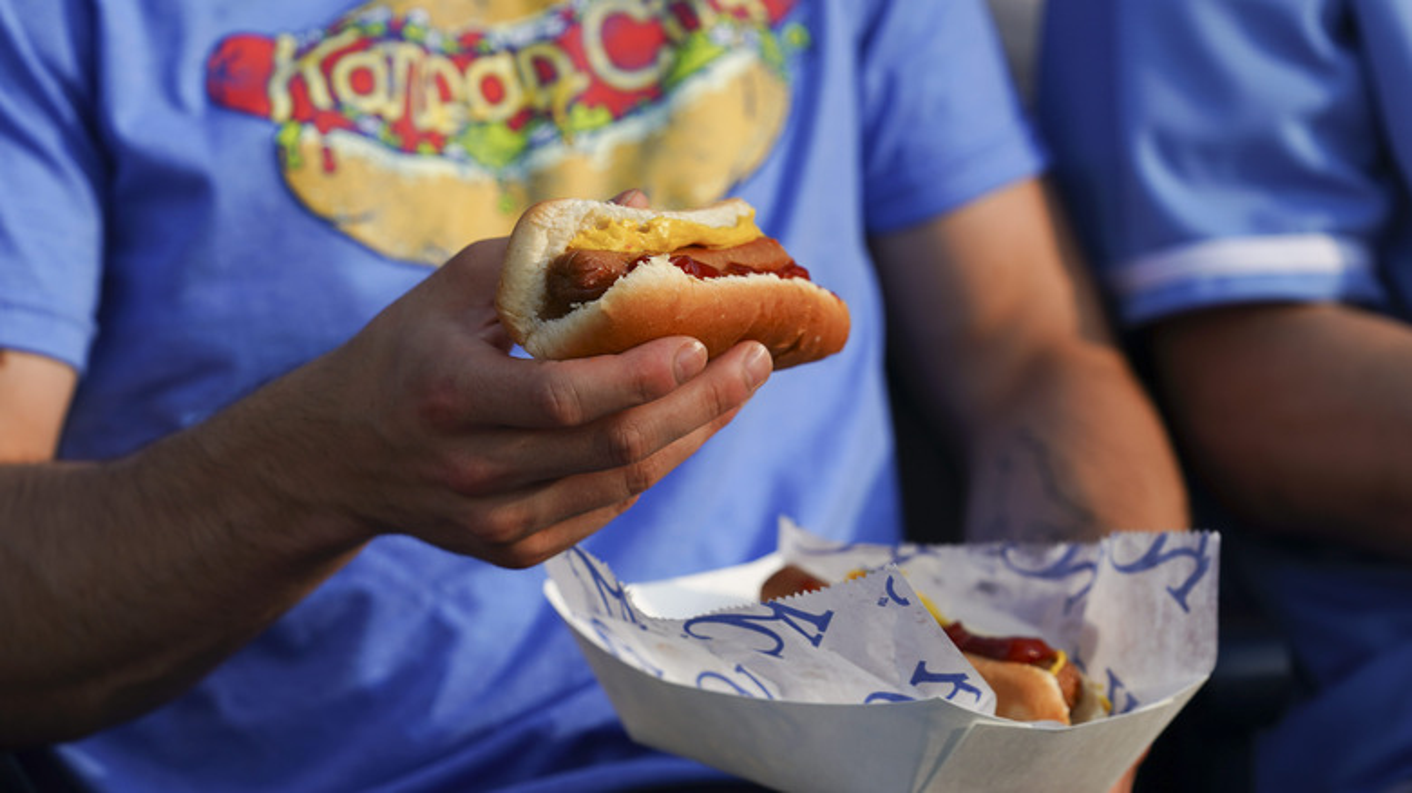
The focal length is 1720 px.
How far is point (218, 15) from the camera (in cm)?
93.7
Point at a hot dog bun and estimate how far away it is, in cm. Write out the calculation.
Pixel: (659, 286)
Edges: (504, 268), (848, 315)
Size in pixels = √((848 - 504)² + (315 - 268)²) = 347 px
True size ≈ 13.5 cm
Distance from the camera = focal length · true size / size in pixels = 1720 · 13.5 / 347 = 66.9 cm
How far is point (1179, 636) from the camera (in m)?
0.776
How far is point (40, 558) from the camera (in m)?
0.812
